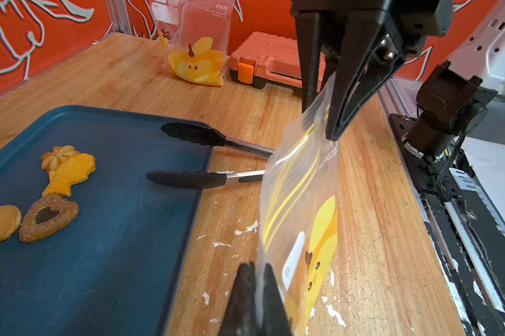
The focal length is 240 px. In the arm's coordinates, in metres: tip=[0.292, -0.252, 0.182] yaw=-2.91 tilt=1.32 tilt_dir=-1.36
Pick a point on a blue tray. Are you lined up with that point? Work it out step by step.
Blue tray: pixel (74, 293)
Spot straight below the gripper: (259, 275)
Error right in the picture ≈ -0.159 m
Error up in the picture ≈ 0.040 m, ignoring height (the point only appears below the landing spot because of the viewpoint)
Picture right, in the arm's axes = (cos(yaw), sin(yaw)) = (cos(-2.91), sin(-2.91)) = (-0.973, -0.230)
Picture up, in the arm's axes = (-sin(yaw), cos(yaw)) = (0.230, -0.973)
Move = error right × picture right + error up × picture up = -0.159 × (-0.973, -0.230) + 0.040 × (0.230, -0.973) = (0.164, -0.002) m
Goal = tip + move = (0.292, -0.252) + (0.164, -0.002) = (0.456, -0.254) m
Length of the move = √(0.164² + (-0.002)²) = 0.164 m
Lined up (within 0.02 m)? 0.164 ≥ 0.02, so no
